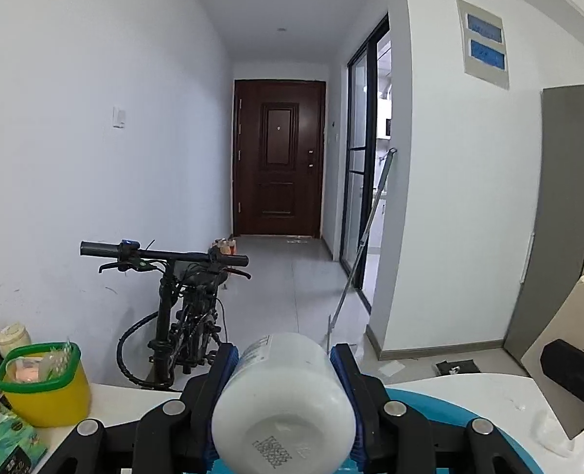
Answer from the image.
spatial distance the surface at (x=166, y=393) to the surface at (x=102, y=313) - 77.0 centimetres
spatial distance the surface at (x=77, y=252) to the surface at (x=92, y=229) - 12.5 centimetres
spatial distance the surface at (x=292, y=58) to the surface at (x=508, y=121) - 286.8 centimetres
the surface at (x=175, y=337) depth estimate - 101.9 centimetres
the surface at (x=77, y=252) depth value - 80.8 centimetres
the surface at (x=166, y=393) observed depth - 38.2 centimetres
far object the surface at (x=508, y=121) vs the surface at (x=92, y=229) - the surface at (x=508, y=121)
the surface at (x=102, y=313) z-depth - 94.4 centimetres
